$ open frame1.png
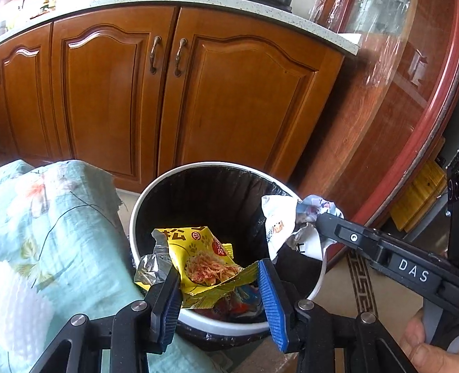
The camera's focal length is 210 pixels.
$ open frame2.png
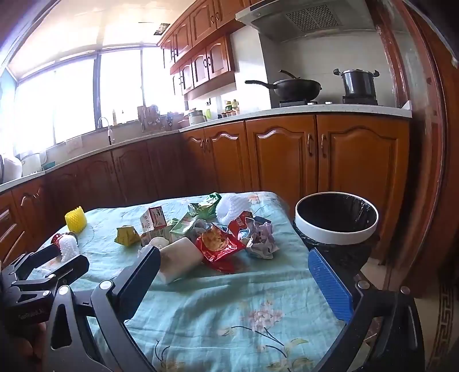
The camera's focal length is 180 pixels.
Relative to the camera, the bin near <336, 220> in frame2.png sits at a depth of four hundred thirty-two millimetres.
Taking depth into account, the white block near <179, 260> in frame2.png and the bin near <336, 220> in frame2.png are four hundred twelve millimetres apart.
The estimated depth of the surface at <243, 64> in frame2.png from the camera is one thousand one hundred sixty-seven millimetres.
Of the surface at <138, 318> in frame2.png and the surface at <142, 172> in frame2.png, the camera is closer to the surface at <138, 318> in frame2.png.
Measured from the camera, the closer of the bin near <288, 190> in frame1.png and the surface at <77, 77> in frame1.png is the bin near <288, 190> in frame1.png.
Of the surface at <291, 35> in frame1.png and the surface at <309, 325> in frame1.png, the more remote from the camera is the surface at <291, 35> in frame1.png.
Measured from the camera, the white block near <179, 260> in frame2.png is two hundred fifty-three millimetres away.
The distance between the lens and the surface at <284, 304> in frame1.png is seventy-two millimetres.
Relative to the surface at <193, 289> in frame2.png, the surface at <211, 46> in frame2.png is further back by one thousand twenty-nine millimetres.
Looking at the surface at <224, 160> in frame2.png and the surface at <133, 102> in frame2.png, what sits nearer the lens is the surface at <224, 160> in frame2.png.
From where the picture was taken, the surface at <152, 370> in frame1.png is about one hundred three millimetres away.
